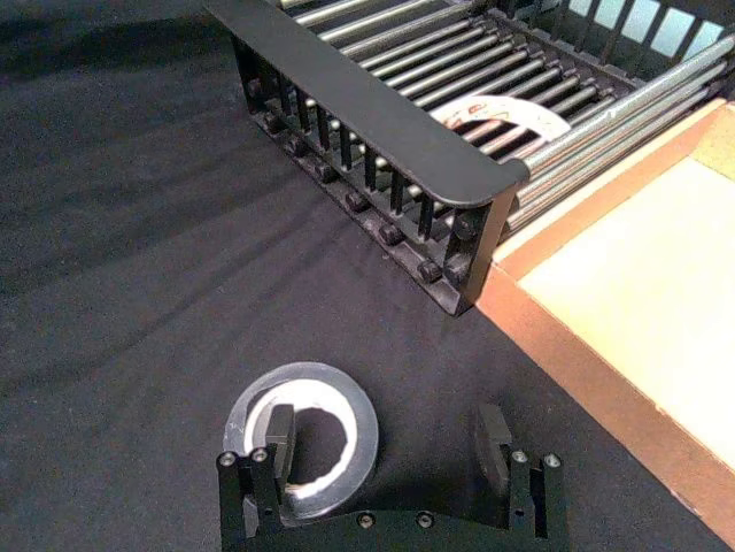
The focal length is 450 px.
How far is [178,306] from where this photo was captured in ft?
0.770

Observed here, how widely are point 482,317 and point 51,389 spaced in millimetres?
209

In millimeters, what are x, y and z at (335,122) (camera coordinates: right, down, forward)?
(-23, -106, 299)

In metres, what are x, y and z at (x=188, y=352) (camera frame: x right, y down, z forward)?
(-0.088, 0.034, 0.219)

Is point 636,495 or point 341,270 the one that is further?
point 341,270

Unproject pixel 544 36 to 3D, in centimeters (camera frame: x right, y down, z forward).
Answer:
(13.7, -19.3, 35.1)

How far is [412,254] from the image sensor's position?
9.59 inches

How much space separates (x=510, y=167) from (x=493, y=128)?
0.141 m

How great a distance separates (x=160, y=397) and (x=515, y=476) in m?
0.155

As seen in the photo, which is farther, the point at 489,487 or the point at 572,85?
the point at 572,85

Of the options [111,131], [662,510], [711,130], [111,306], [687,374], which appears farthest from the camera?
[111,131]

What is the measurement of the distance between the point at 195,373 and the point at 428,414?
0.361 feet

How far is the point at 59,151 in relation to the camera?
311 millimetres

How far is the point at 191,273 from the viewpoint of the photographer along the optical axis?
0.812 feet

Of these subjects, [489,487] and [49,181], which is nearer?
[489,487]

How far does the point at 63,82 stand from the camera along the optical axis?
0.363m

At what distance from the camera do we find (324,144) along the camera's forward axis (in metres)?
0.268

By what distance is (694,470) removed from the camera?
0.162m

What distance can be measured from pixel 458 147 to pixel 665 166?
0.602ft

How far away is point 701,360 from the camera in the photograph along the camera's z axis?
8.25 inches

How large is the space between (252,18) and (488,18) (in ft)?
0.757

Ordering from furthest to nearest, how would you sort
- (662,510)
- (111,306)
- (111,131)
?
1. (111,131)
2. (111,306)
3. (662,510)

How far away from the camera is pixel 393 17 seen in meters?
0.329
